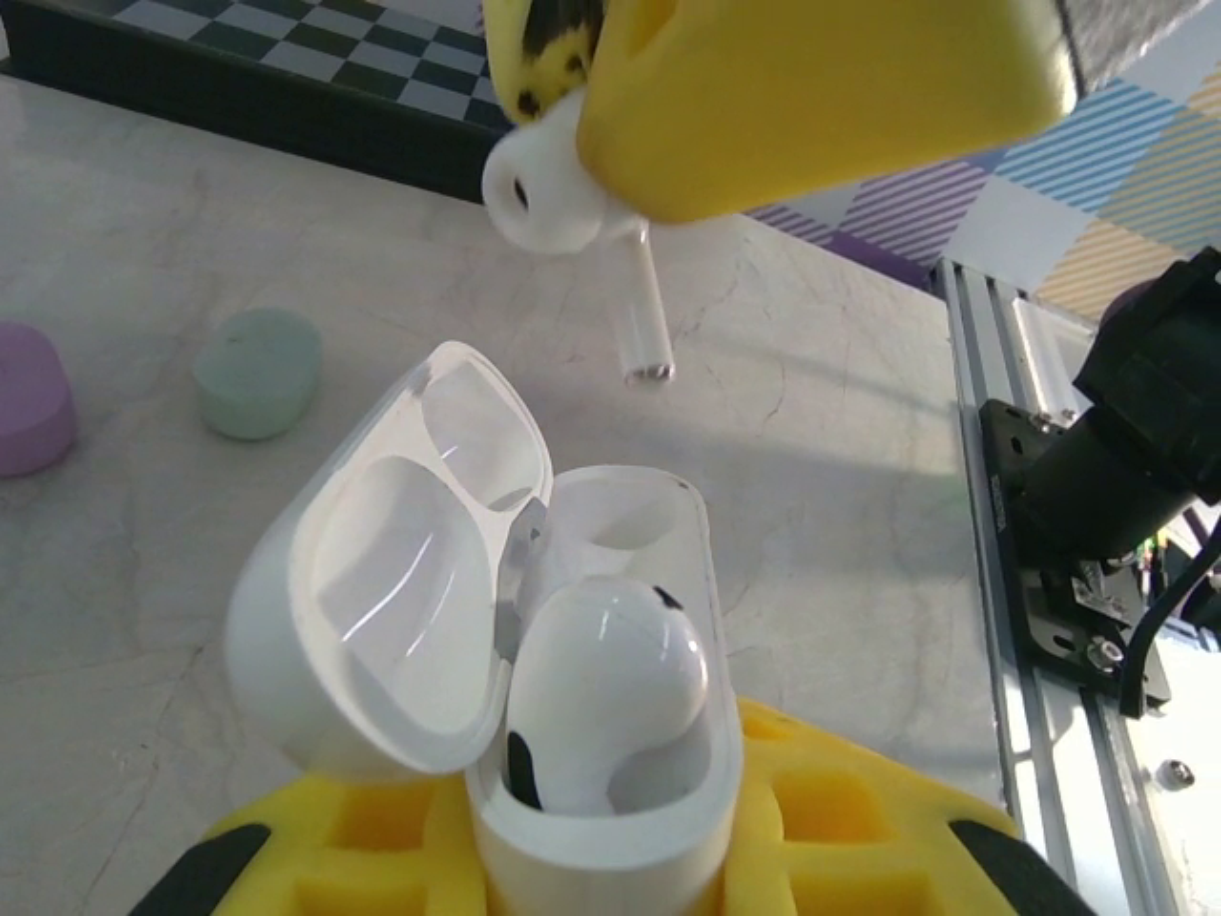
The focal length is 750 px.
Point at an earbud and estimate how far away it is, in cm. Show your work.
Location: (607, 687)
Edges: (512, 676), (693, 722)
Size in pixels = sqrt((693 - 512)^2 + (722 - 676)^2) = 187 px
Physical size: about 1.4 cm
Depth = focal length * physical size / size in pixels = 750 * 1.4 / 187 = 5.6 cm
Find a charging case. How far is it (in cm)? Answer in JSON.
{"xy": [388, 596], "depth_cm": 5.7}
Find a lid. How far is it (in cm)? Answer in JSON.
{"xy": [367, 663], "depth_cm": 5.1}
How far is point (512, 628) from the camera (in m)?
0.065
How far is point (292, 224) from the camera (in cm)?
40.1
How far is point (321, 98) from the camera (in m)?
0.435
